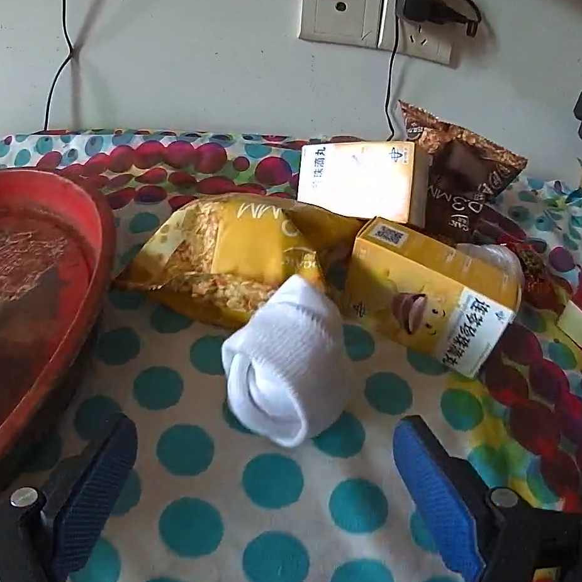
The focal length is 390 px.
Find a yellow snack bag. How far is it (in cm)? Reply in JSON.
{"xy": [221, 260], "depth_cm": 18.9}
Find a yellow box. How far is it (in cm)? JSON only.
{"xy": [435, 291], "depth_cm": 17.2}
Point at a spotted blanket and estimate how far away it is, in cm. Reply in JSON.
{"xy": [271, 555], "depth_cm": 12.5}
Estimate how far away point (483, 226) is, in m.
0.295
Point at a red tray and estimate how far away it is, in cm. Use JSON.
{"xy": [3, 337], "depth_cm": 19.0}
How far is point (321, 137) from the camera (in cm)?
41.8
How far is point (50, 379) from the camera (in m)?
0.130
